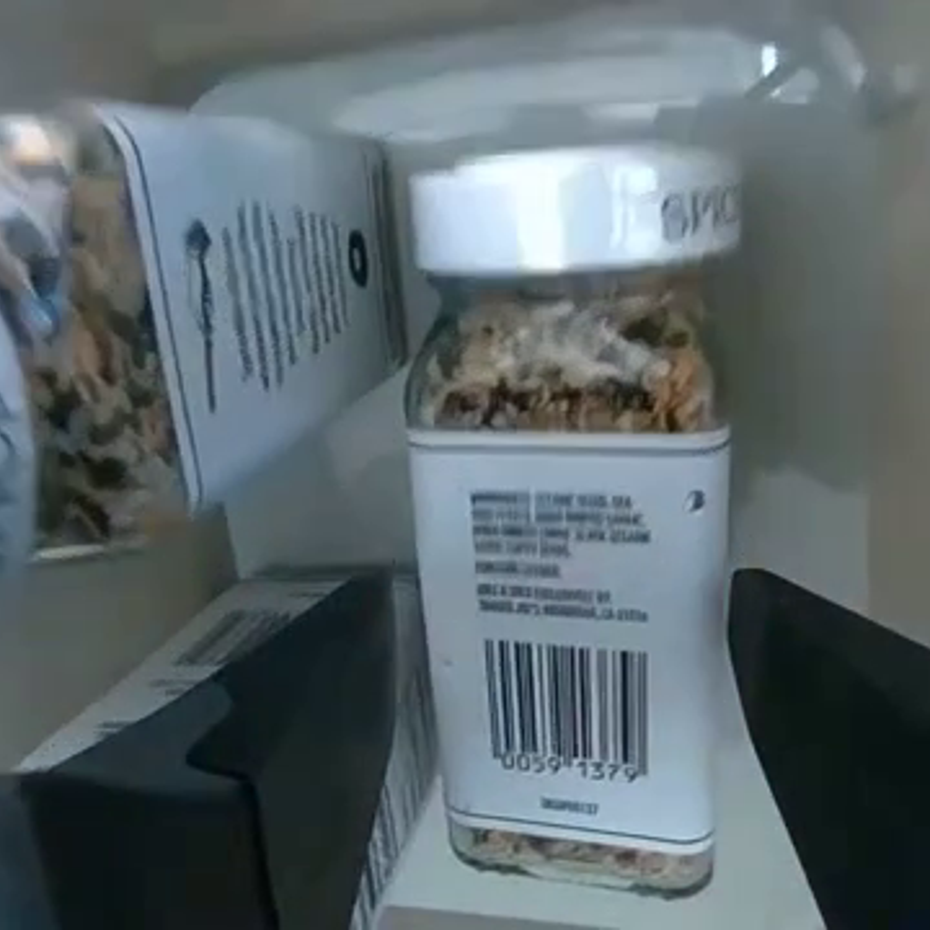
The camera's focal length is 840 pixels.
(1) If the photo is trimmed a little at a time from the top, which of the lid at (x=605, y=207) or the jar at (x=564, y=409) gets cut off first?
A: the jar B: the lid
Solution: B: the lid
(2) In a smallest-to-largest lineup, would putting the jar after the lid be a mistake?
A: no B: yes
Solution: A: no
(3) Would the lid take up more room on the table than the jar?
A: yes B: no
Solution: B: no
(4) Is there more horizontal room between the lid and the left edge of the photo than between it and the right edge?
A: yes B: no
Solution: A: yes
